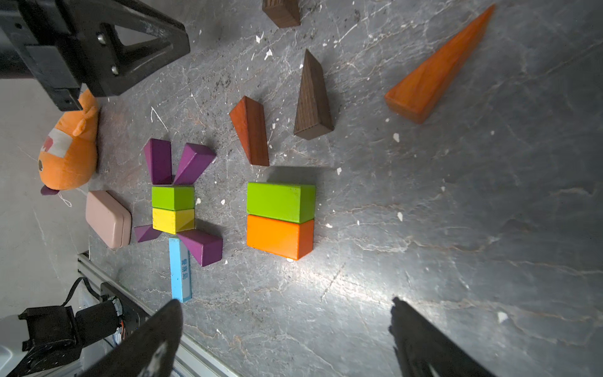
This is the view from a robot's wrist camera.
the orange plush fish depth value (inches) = 17.5
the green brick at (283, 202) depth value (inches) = 7.3
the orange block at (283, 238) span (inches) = 2.5
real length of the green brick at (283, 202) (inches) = 2.6
